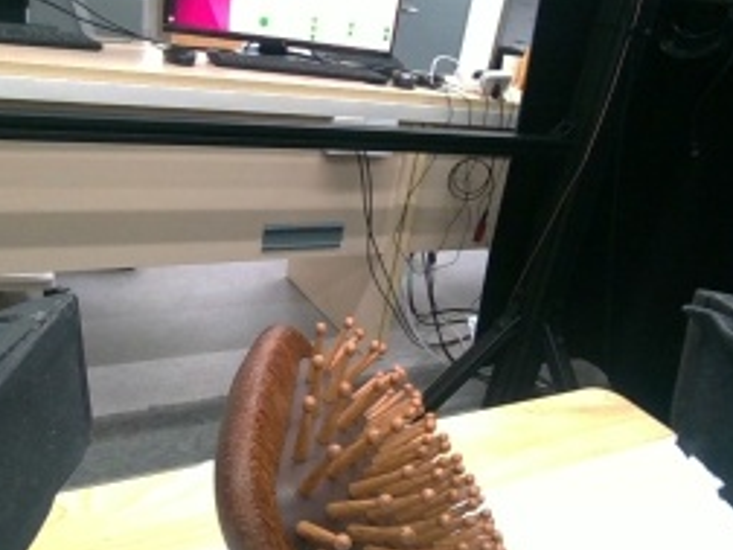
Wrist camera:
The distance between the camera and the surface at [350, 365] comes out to 14 cm.
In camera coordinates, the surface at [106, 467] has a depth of 125 cm.
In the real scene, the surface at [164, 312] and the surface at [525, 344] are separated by 103 cm, point to point.
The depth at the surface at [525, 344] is 149 cm.
